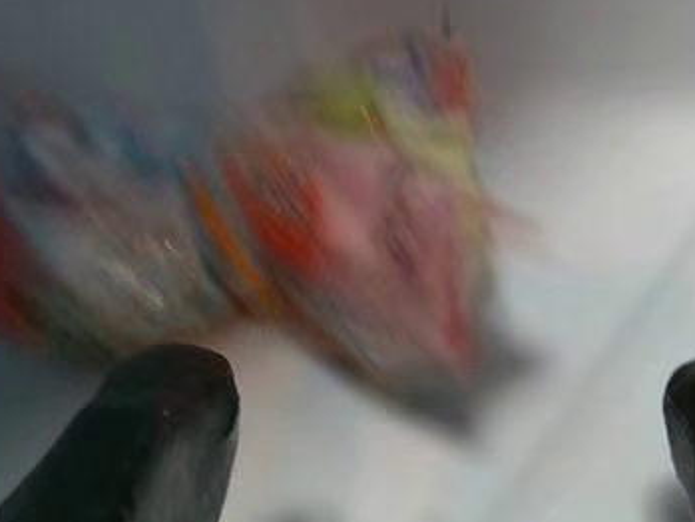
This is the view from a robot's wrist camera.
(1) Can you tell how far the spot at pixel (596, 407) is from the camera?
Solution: ~14.1 centimeters
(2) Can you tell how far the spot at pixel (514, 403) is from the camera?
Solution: ~14.6 centimeters
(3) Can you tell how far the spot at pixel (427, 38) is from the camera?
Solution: ~18.8 centimeters
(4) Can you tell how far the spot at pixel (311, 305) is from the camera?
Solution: ~13.9 centimeters
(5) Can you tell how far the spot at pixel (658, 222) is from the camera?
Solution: ~19.2 centimeters
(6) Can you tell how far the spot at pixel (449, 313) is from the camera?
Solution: ~12.6 centimeters
